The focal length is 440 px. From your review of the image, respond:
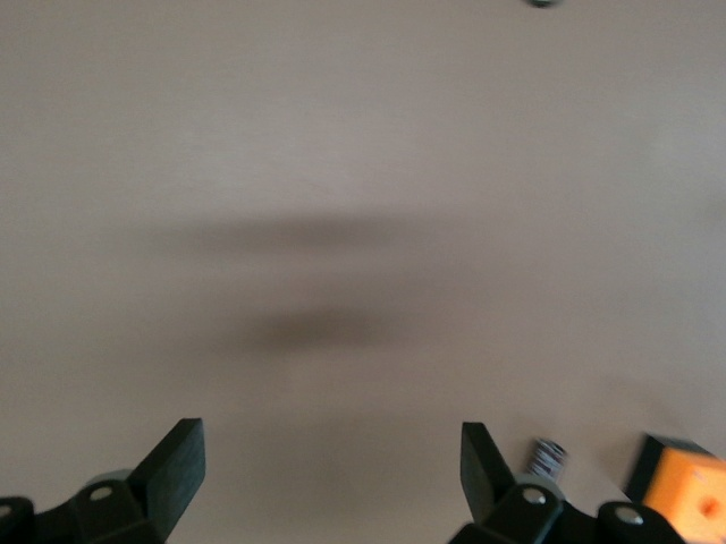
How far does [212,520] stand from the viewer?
0.433 metres

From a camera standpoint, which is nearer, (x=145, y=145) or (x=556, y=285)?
(x=145, y=145)

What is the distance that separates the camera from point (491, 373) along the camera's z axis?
0.447 m

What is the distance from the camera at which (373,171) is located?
15.36 inches

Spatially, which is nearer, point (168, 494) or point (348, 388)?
point (168, 494)

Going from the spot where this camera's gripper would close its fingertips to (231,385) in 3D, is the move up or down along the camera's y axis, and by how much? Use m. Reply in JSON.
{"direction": "down", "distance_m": 0.045}

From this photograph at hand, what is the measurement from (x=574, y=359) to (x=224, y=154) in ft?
1.311

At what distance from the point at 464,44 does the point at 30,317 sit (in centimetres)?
44.1

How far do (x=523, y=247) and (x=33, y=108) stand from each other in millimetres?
434

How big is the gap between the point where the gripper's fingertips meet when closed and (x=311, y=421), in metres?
0.280

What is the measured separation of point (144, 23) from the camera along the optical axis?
34.0 centimetres

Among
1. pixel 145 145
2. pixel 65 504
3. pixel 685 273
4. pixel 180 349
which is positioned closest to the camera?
pixel 65 504

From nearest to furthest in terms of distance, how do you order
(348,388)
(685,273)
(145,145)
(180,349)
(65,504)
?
(65,504)
(145,145)
(180,349)
(348,388)
(685,273)

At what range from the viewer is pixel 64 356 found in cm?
38.0

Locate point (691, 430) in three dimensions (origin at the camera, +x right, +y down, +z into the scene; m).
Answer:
(0.376, 0.181, 0.503)

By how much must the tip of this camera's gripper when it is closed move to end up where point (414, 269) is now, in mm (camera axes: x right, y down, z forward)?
(57, -64, 249)

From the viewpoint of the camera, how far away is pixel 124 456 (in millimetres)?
406

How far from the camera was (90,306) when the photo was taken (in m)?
0.376

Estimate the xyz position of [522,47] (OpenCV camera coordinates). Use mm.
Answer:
(140, -202, 388)

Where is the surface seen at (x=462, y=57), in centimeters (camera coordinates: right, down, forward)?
(8.4, -19.0, 38.2)

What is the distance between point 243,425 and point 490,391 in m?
0.249

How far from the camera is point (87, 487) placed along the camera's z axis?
113 millimetres

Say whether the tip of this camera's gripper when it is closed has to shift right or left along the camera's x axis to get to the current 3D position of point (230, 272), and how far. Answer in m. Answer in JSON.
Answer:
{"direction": "left", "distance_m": 0.109}

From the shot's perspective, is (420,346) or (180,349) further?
(420,346)

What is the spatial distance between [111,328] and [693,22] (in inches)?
23.67

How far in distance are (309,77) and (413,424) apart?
34.1 cm

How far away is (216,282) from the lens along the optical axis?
0.388m
